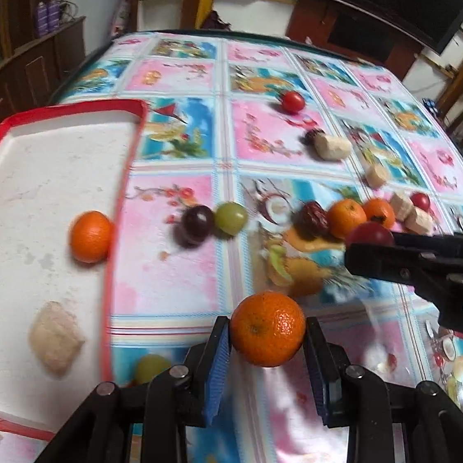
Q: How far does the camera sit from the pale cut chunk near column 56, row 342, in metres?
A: 0.097 m.
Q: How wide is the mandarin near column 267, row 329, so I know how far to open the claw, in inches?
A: 1.3 in.
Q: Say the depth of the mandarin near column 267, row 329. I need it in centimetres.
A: 10.2 cm.
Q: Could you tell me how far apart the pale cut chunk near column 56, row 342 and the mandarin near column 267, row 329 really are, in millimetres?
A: 117 mm.
